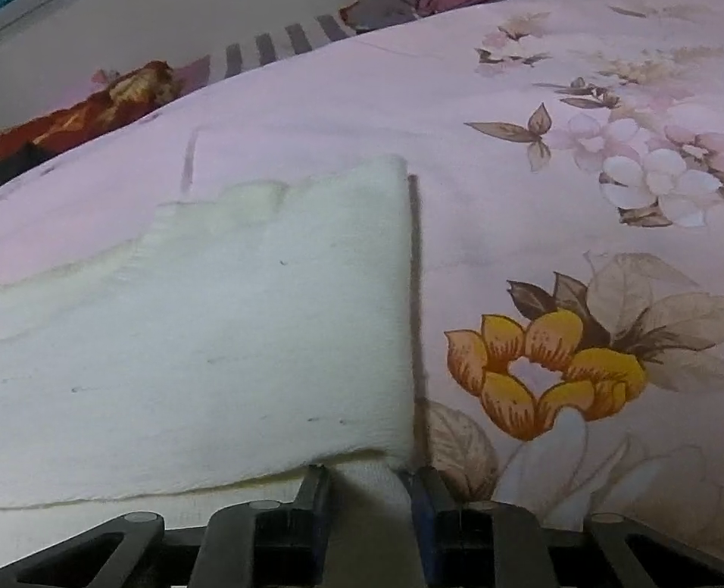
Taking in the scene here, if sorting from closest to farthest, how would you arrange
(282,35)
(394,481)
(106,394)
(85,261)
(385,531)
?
1. (385,531)
2. (394,481)
3. (106,394)
4. (85,261)
5. (282,35)

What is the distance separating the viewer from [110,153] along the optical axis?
1.365ft

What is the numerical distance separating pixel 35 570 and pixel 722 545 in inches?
6.08

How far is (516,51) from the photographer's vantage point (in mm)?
369

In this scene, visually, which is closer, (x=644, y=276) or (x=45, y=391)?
(x=644, y=276)

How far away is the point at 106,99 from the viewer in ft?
4.106

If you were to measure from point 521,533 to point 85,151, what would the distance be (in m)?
0.488

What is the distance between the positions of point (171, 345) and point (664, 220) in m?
0.211

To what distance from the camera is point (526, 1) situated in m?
0.443

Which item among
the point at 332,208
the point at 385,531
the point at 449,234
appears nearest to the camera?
the point at 385,531

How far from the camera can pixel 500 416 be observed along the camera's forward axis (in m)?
0.165

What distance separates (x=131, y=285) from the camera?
10.30 inches

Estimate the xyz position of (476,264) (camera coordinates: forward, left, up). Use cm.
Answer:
(21.8, -4.5, 1.2)

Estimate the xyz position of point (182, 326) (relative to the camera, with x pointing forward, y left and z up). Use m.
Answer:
(0.227, 0.075, -0.013)

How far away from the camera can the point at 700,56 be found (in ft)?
1.030

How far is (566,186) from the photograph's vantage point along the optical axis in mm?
245

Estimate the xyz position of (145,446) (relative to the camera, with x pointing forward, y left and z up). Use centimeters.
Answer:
(18.3, 7.7, -5.3)

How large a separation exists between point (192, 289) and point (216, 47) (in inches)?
68.41

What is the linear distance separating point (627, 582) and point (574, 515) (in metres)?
0.076

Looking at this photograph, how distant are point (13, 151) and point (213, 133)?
4.025 ft

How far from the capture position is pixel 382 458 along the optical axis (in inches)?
6.29

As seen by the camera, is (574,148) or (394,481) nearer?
(394,481)

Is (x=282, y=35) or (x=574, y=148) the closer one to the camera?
(x=574, y=148)
